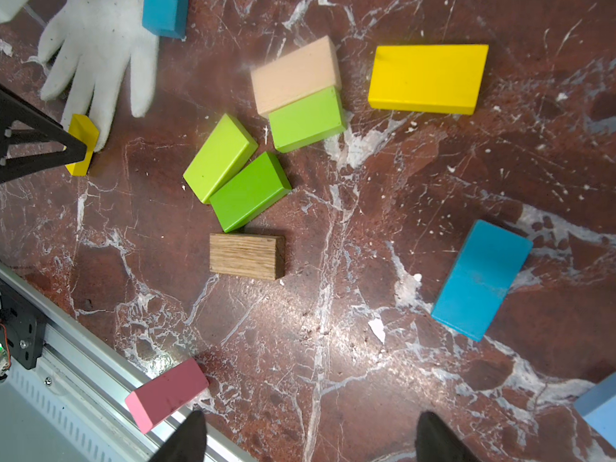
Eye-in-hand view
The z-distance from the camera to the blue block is 175 millimeters.
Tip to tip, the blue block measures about 60 millimeters.
